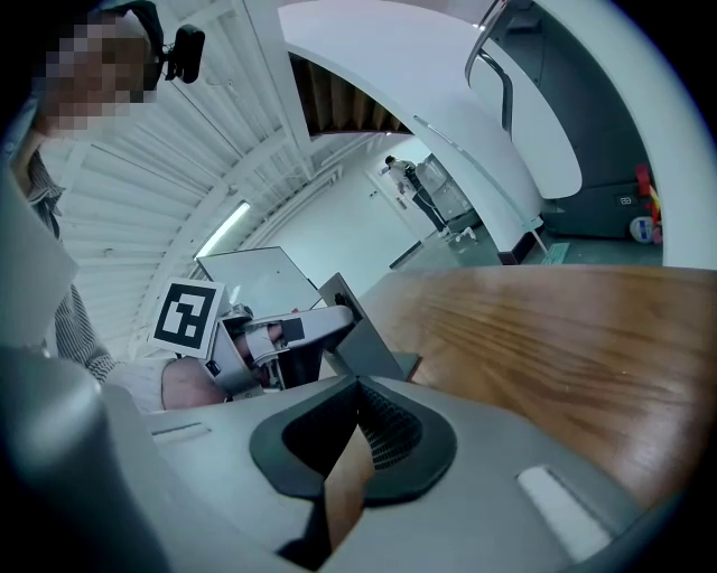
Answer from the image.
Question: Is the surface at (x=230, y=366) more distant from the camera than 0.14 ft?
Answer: yes

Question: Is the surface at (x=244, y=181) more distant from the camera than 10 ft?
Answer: no

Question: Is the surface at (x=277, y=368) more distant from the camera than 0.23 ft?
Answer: yes

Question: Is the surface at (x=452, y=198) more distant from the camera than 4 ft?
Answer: yes

